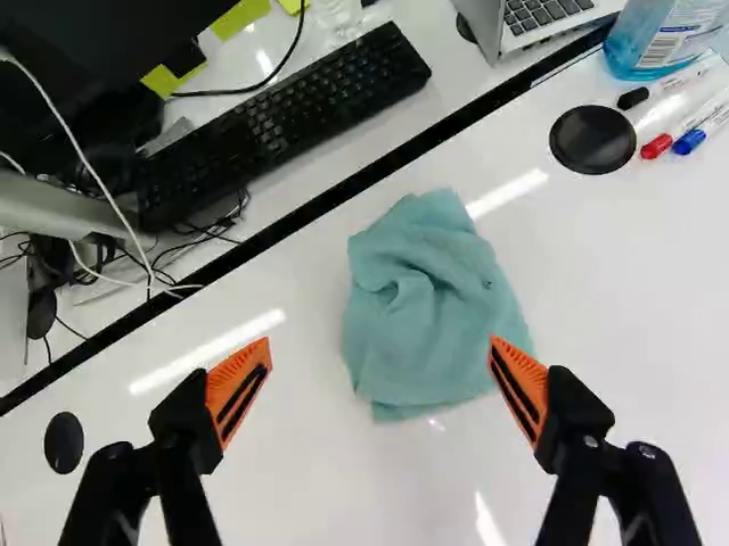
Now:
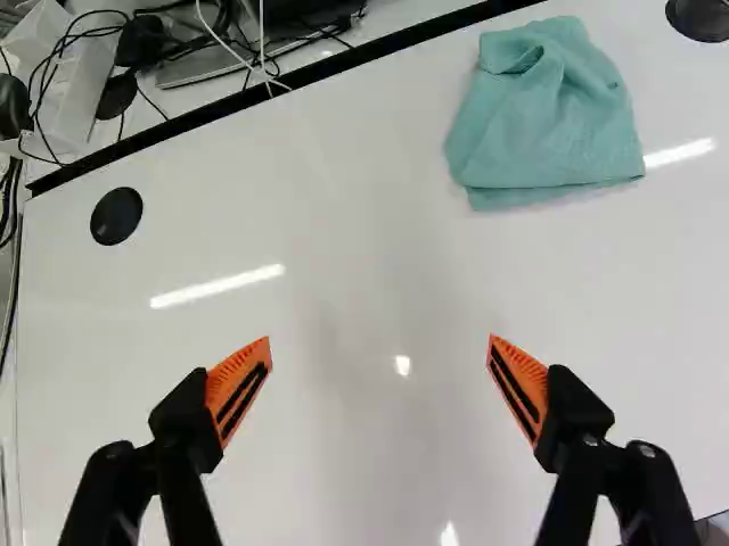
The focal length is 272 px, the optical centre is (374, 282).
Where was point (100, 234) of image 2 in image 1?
[56, 464]
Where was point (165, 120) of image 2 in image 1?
[83, 340]
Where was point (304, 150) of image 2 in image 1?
[213, 363]
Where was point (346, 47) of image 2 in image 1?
[233, 244]
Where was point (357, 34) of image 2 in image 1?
[241, 228]
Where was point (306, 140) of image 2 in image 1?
[213, 351]
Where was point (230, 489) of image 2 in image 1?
out of view
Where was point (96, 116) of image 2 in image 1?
[27, 335]
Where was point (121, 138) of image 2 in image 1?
[51, 360]
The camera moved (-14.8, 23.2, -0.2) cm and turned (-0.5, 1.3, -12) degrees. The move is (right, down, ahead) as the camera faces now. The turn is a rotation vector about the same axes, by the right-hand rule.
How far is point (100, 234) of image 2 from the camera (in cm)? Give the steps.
In image 1: (56, 464)
Lens distortion: too large to triangulate
Depth by eye ≈ 38.1 cm
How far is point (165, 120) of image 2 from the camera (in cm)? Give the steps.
In image 1: (83, 340)
Lens distortion: small
Without the rotation = (83, 340) rotated by (0.5, -1.3, 12) degrees = (64, 275)
Shift in y = 275 - 120 = 155 px
Pixels from centre = 275 - 282 = -7 px
Depth = (focal length · move down - pixels from centre · move ahead) / shift = (272 · 23.2 - (-7) · (-0.2)) / 155 = (6310.4 - 1.4) / 155 = 6309 / 155 = 40.7 cm
